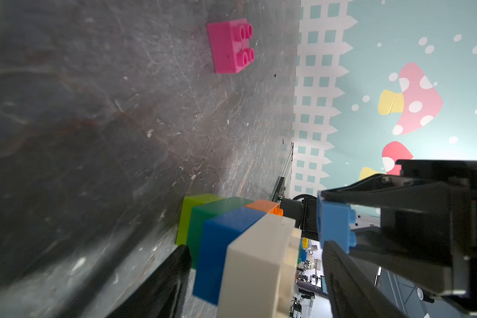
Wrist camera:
What is the fingertip distance to the lime brick at pixel (187, 217)?

55 mm

